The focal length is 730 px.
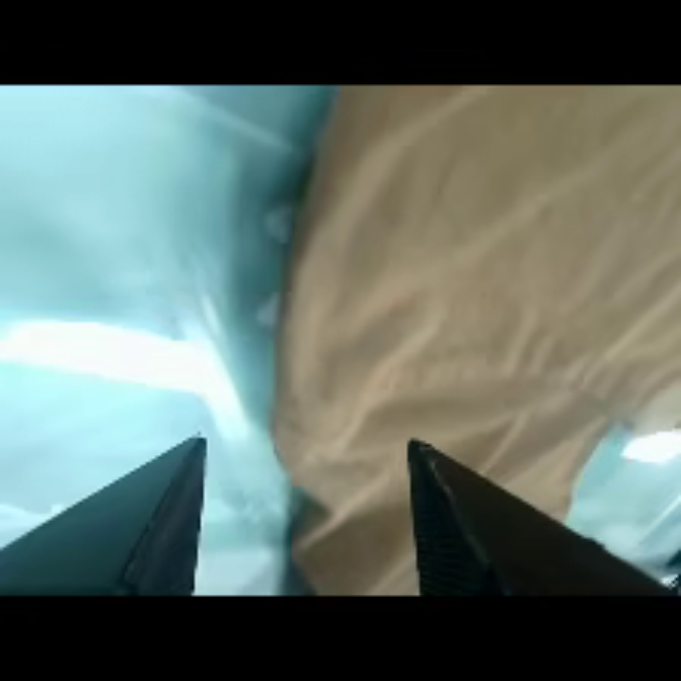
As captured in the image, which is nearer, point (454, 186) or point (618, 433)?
point (454, 186)

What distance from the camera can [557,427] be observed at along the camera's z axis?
35.5 centimetres

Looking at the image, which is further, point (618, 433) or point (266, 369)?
point (618, 433)

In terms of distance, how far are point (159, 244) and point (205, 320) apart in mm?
28

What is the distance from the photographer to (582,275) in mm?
278

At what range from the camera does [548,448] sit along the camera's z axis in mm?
364

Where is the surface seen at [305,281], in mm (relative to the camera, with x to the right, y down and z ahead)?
(-3, -19, 196)

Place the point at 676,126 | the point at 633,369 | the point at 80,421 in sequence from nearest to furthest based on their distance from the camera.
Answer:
the point at 80,421, the point at 676,126, the point at 633,369

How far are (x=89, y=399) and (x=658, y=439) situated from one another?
381mm

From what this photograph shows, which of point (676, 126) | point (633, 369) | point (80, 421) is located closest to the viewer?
point (80, 421)

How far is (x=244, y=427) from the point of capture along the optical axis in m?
0.222

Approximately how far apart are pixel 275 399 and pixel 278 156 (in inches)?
3.15

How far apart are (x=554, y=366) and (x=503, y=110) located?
14.5cm

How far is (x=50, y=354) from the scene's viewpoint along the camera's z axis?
0.167 meters

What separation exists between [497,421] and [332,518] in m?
0.084

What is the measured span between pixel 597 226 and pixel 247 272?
0.144m

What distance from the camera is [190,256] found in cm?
17.1

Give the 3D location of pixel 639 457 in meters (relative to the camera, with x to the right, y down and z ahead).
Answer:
(0.200, 0.065, 0.452)

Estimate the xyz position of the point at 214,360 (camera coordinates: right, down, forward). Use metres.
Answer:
(-0.028, 0.002, 0.197)

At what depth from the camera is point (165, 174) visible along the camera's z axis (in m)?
0.155

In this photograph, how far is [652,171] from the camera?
0.261m

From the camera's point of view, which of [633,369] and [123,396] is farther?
[633,369]

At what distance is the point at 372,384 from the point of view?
24.0 cm
